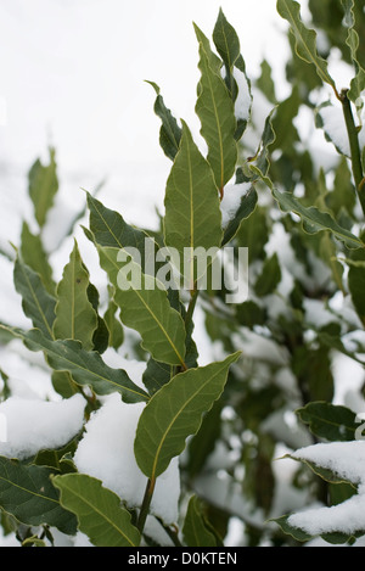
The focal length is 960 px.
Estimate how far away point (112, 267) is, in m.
0.46
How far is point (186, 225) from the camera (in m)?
0.50
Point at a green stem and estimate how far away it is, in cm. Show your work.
Pixel: (146, 504)
Edges: (140, 532), (152, 479)
Apparent span = √((152 − 140)² + (532 − 479)²) = 54 px
True span ≈ 2.9 cm
Distance from the camera = focal length × true span ÷ apparent span = 960 × 2.9 ÷ 54 = 51.6 cm
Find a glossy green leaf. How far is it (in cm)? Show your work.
Pixel: (191, 203)
Edges: (184, 123), (195, 276)
Apparent span = √((195 − 184)² + (276 − 123)²) = 153 px
True span ≈ 7.9 cm
Distance from the camera = focal length × true span ÷ apparent span = 960 × 7.9 ÷ 153 = 49.6 cm
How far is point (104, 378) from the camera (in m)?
0.50
